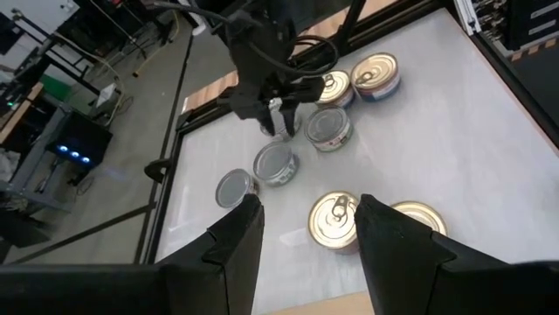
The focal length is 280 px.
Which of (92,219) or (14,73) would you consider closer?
(92,219)

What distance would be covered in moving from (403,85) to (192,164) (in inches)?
21.41

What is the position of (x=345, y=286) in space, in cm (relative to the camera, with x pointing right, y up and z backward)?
(8.9, -17.8, -39.7)

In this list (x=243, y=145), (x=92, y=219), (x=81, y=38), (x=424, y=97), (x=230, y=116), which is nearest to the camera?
(x=424, y=97)

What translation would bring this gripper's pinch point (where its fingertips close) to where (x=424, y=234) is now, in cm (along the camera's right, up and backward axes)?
(2.6, 0.0, 3.8)

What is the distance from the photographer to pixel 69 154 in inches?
126.76

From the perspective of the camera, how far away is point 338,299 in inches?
13.91

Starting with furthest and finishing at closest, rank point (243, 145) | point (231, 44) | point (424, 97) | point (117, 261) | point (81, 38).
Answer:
point (81, 38) > point (117, 261) > point (243, 145) > point (424, 97) > point (231, 44)

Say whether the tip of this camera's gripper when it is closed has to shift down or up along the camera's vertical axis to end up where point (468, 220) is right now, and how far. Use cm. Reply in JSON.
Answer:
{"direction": "down", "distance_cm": 5.8}

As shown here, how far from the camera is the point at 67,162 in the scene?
3555mm

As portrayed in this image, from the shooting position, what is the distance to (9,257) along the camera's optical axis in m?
3.33

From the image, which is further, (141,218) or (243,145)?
(141,218)

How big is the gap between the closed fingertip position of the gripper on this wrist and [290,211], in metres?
0.41

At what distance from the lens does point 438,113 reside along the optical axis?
1.509 ft

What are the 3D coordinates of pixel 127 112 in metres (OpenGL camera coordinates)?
(-2.107, 0.647, -3.812)

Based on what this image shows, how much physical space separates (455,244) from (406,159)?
0.41 metres

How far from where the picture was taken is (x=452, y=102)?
456 mm

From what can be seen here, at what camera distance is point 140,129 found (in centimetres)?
328.6

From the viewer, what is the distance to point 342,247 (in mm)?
387

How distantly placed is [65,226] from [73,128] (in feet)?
3.68

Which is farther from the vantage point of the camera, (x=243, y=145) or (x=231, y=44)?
(x=243, y=145)

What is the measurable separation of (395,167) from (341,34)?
0.35 metres

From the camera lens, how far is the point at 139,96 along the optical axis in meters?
3.87

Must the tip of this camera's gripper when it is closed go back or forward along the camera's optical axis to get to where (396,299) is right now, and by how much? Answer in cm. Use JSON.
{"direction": "back", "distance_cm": 3.5}

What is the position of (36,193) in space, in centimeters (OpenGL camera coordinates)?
(-273.4, -37.2, -310.6)

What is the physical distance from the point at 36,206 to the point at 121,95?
1.85m

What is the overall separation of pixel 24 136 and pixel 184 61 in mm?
2005
